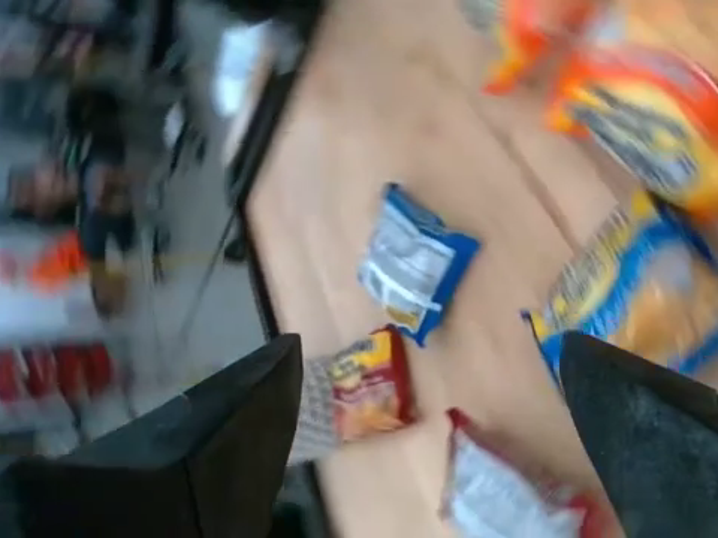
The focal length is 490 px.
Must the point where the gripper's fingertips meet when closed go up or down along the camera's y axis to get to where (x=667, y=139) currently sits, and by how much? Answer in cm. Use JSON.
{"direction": "up", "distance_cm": 9.4}

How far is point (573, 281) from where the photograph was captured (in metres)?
0.30

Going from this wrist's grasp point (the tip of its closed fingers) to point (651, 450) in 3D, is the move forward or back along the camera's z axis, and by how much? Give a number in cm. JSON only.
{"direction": "back", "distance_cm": 3.5}

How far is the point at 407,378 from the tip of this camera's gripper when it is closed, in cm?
40.1

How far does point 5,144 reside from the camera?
4052 mm

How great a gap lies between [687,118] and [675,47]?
42mm

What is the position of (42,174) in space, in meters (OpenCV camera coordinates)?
(-2.651, -0.798, 4.262)

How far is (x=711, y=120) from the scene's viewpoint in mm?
244

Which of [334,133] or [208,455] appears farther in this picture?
[334,133]

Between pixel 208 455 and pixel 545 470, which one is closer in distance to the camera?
pixel 208 455

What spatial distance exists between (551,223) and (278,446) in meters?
0.32

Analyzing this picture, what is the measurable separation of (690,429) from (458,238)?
359 millimetres

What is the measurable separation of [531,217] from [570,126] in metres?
0.08

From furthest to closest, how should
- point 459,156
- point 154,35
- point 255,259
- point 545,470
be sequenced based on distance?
point 154,35
point 255,259
point 459,156
point 545,470

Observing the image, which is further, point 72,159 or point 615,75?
point 72,159

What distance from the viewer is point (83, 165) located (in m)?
4.38

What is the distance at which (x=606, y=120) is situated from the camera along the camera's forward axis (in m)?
0.29

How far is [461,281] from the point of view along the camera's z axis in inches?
17.38

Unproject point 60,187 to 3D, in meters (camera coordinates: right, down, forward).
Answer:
(-2.572, -0.705, 4.375)

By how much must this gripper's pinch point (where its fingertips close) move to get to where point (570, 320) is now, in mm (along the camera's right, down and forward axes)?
(117, 13, 191)

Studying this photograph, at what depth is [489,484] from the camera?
0.35m

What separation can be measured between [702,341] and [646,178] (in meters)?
0.10

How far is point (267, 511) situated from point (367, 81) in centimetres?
56.4

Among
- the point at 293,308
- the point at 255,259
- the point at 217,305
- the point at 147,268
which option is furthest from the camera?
the point at 147,268

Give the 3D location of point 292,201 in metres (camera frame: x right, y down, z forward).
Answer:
(-0.100, -0.104, 0.752)

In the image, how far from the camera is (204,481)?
0.206ft

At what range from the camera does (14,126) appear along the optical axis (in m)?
4.02
